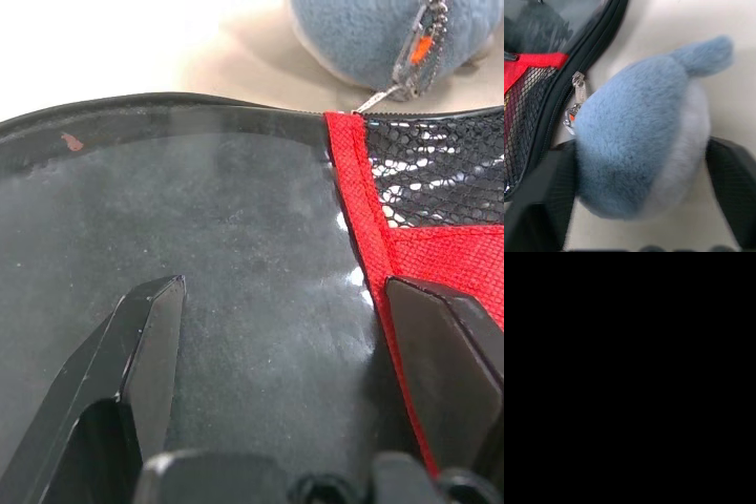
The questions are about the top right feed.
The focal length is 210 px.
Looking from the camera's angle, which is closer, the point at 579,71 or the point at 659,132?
the point at 659,132

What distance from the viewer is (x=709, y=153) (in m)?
0.092

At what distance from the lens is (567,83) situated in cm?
13.5

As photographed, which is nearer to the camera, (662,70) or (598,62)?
(662,70)

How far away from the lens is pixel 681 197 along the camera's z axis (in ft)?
0.277

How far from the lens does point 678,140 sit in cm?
7.6

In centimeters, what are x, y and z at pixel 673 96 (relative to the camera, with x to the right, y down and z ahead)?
(1.6, -1.1, 7.7)

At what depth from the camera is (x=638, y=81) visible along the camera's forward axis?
0.260 feet

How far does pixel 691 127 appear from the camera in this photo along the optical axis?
0.261 feet

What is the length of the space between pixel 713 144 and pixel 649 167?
0.034 m

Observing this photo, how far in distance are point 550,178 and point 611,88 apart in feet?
0.134

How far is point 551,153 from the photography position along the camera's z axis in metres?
0.077

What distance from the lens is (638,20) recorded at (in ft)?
0.455

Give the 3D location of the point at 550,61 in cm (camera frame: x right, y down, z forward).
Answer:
(-5.4, -4.4, 13.8)

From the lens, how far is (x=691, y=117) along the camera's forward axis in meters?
0.079

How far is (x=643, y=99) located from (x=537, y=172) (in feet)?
0.147

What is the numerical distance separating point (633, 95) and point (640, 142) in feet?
0.057

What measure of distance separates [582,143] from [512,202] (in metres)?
0.033

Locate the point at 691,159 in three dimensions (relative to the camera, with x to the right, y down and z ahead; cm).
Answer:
(2.4, 1.3, 8.1)

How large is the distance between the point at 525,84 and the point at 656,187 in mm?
120

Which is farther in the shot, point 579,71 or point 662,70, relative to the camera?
point 579,71
